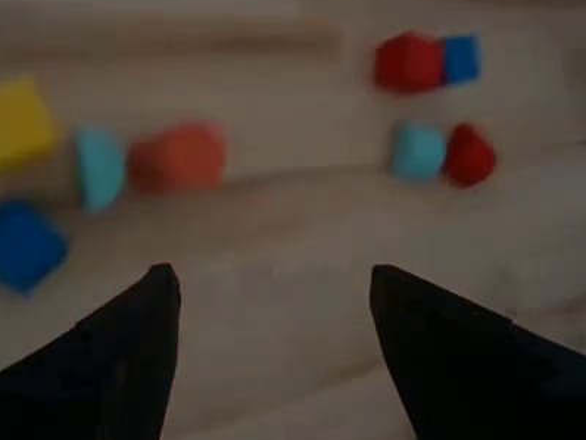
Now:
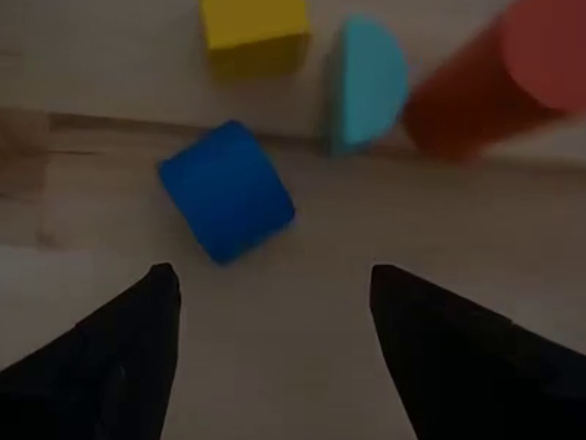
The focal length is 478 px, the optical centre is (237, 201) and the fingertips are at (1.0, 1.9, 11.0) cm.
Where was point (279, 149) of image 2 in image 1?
[49, 210]
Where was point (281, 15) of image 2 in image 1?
[35, 135]
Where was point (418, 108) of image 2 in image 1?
[134, 173]
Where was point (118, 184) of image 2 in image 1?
out of view
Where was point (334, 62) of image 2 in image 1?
[76, 152]
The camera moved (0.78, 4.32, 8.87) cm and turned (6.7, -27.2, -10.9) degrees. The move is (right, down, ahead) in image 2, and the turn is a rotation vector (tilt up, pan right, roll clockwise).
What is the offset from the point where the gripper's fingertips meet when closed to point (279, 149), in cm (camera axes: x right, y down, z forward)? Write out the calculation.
Same point in image 1: (49, 210)
Lens distortion: small
With the camera's turn undone = (49, 210) rotated by (-6.7, 27.2, 10.9) degrees = (280, 252)
Parallax in y = 252 − 149 = 103 px
Pixels from centre = 252 − 201 = 51 px
Depth = (focal length × move down − pixels from centre × move ahead) / parallax = (478 × 4.32 − 51 × 8.87) / 103 = (2064.96 − 452.37) / 103 = 1612.59 / 103 = 15.7 cm
Right of the camera = (x − centre x) × depth / focal length = (279 − 237) × 15.7 / 478 = 1.4 cm
Down from the camera = (y − centre y) × depth / focal length = (149 − 201) × 15.7 / 478 = -1.7 cm
Offset = (right, down, depth) − fingertips = (1.4, -1.7, 15.7) − (1.0, 1.9, 11.0) = (0.4, -3.6, 4.7) cm
If I closed now, would that point be between the fingertips? no
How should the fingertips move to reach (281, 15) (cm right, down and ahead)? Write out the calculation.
Same point in image 1: (35, 135)
Lens distortion: small
With the camera's turn undone = (35, 135) rotated by (-6.7, 27.2, 10.9) degrees = (282, 182)
Parallax in y = 182 − 15 = 167 px
Pixels from centre = 182 − 201 = -19 px
Depth = (focal length × move down − pixels from centre × move ahead) / parallax = (478 × 4.32 − (-19) × 8.87) / 167 = (2064.96 − (-168.53)) / 167 = 2233.49 / 167 = 13.4 cm
Right of the camera = (x − centre x) × depth / focal length = (281 − 237) × 13.4 / 478 = 1.2 cm
Down from the camera = (y − centre y) × depth / focal length = (15 − 201) × 13.4 / 478 = -5.2 cm
Offset = (right, down, depth) − fingertips = (1.2, -5.2, 13.4) − (1.0, 1.9, 11.0) = (0.2, -7.1, 2.4) cm
If I closed now, would that point be between the fingertips? no
